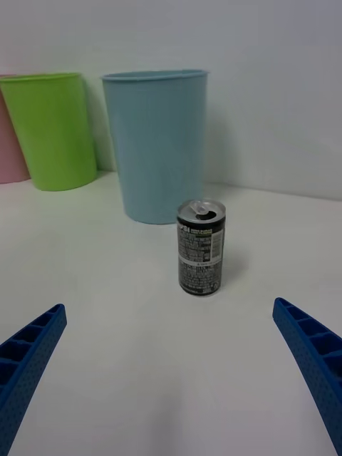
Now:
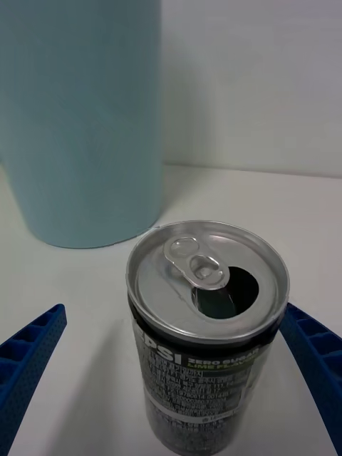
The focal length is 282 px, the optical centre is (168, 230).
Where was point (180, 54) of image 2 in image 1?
[220, 117]
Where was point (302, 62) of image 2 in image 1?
[294, 124]
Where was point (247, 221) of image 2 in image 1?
[251, 217]
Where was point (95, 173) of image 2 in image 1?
[165, 182]
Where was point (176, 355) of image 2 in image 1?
[188, 228]
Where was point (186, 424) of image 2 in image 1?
[191, 267]
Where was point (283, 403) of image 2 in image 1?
[240, 287]
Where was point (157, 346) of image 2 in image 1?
[183, 226]
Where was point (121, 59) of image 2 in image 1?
[183, 131]
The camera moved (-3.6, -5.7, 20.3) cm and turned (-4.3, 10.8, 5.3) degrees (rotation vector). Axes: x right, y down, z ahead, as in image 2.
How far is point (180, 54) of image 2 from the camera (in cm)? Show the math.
Match in image 1: (220, 117)
Lens distortion: small
Corrected for the turn = (220, 117) rotated by (4.3, -10.8, -5.3) degrees = (155, 91)
Disparity in y = 91 - 54 = 37 px
Pixels from centre = 91 - 230 = -139 px
Depth = (focal length * move down - pixels from centre * move ahead) / disparity = (282 * (-5.7) - (-139) * 20.3) / 37 = (-1607.4 - (-2821.7)) / 37 = 1214.3 / 37 = 32.8 cm
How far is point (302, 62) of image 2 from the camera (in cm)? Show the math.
Match in image 1: (294, 124)
Lens distortion: small
Corrected for the turn = (294, 124) rotated by (4.3, -10.8, -5.3) degrees = (227, 98)
Disparity in x = 227 - 302 = -75 px
Pixels from centre = 227 - 168 = 59 px
Depth = (focal length * move right - pixels from centre * move ahead) / disparity = (282 * (-3.6) - 59 * 20.3) / (-75) = (-1015.2 - 1197.7) / (-75) = -2212.9 / (-75) = 29.5 cm
